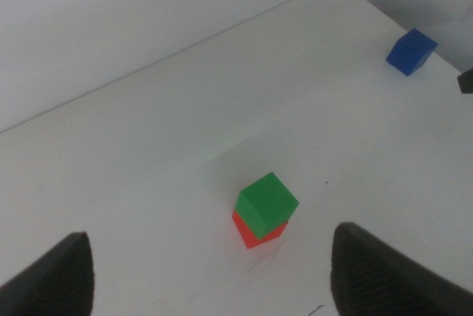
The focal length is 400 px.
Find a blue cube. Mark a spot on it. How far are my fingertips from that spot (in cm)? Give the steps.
Where the fingertips would meet: at (219, 255), depth: about 11.9 cm
Blue cube: at (412, 51), depth: about 70.0 cm
Ahead = object depth - fingertip depth = 70.0 - 11.9 = 58.1 cm
Right of the fingertips: about 35.7 cm
Down from the fingertips: about -21.9 cm
Total distance = sqrt(ahead^2 + right^2 + down^2) = sqrt(58.1^2 + 35.7^2 + (-21.9)^2) = 71.6 cm
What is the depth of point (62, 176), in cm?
59.3
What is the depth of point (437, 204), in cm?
57.2
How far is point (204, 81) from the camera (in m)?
0.701
